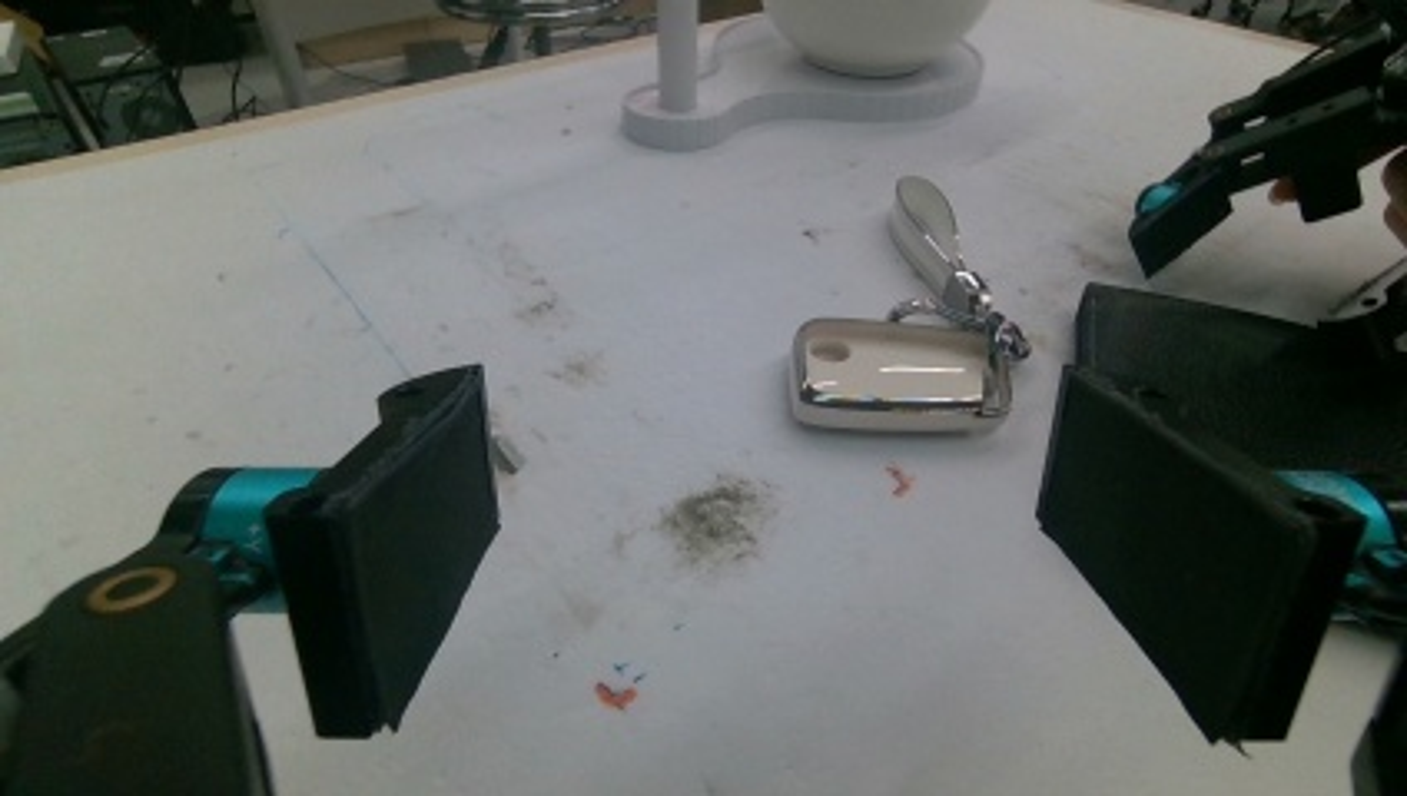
Input: For this image, determine the depth of the white stand at column 754, row 87. Round it.
Output: 40 centimetres.
Input: How far into the scene is the cream-coloured car key fob at column 887, row 376, counting from the camera? Round it.
Output: 22 centimetres.
Input: Give me the longest visible dimension of the cream-coloured car key fob at column 887, row 376. Round it.
Output: 7 centimetres.
Input: Straight-line distance, the cream-coloured car key fob at column 887, row 376 to the white stand at column 754, row 87? Round it.
Output: 25 centimetres.
